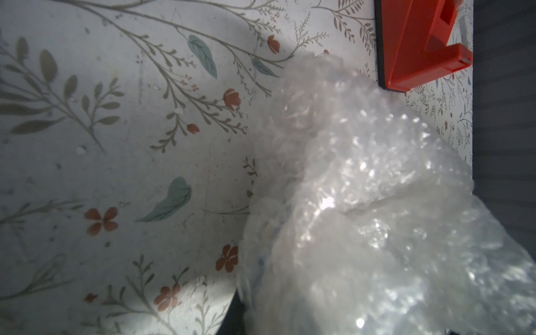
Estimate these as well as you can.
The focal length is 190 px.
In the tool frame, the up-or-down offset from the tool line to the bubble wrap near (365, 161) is 58 millimetres up.
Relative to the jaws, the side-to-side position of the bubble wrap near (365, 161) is 37 millimetres right.
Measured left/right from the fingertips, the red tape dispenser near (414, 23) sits 145 millimetres right.
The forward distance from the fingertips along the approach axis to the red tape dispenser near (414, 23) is 162 millimetres.
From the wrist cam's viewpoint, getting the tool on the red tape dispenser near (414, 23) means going up.
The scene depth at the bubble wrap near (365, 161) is 71 millimetres.
